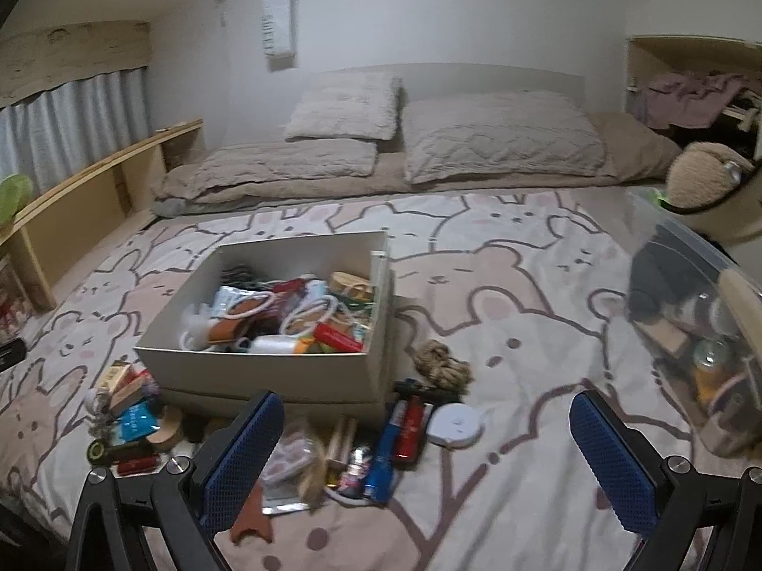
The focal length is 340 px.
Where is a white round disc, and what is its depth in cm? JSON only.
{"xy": [456, 425], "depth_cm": 34.1}
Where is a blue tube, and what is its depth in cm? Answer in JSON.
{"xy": [382, 458], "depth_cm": 31.1}
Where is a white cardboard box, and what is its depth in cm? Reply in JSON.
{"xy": [262, 365], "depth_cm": 29.6}
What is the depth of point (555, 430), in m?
0.330
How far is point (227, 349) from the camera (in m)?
0.365
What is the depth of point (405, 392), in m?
0.378
